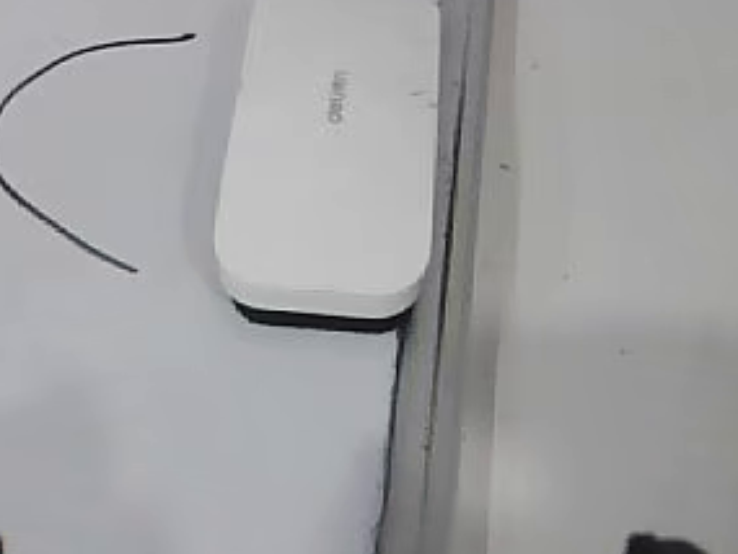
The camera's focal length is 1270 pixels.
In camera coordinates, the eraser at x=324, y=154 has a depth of 39.1 centimeters.
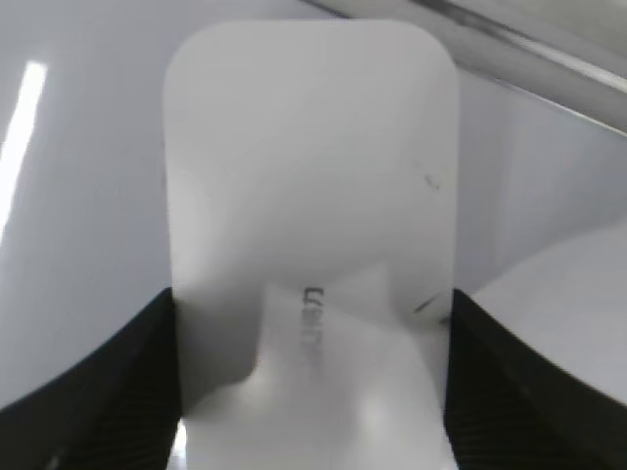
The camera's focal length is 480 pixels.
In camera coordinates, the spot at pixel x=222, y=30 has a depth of 9.4 centimeters.
